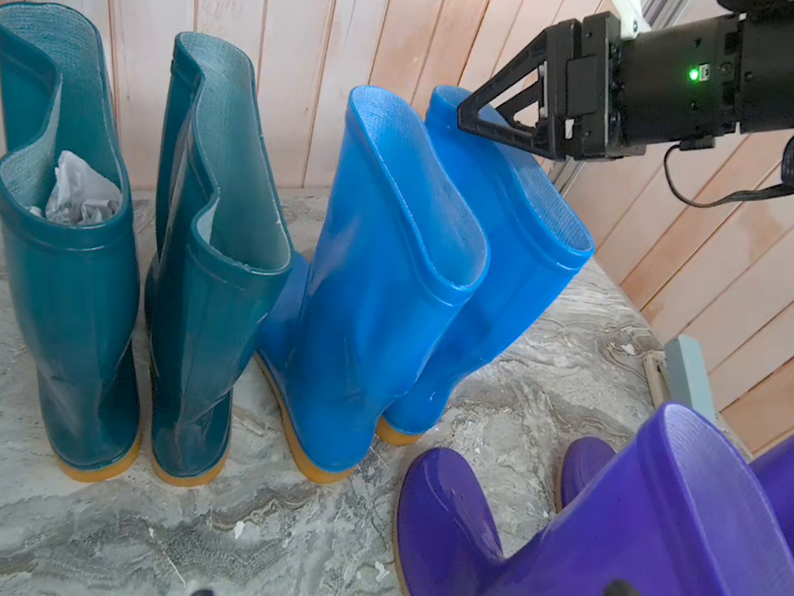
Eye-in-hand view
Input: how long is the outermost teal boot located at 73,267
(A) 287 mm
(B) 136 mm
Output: (A)
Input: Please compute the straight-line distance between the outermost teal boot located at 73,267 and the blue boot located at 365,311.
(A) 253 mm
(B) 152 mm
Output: (B)
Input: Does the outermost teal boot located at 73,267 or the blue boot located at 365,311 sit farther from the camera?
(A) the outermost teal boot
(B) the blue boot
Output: (B)
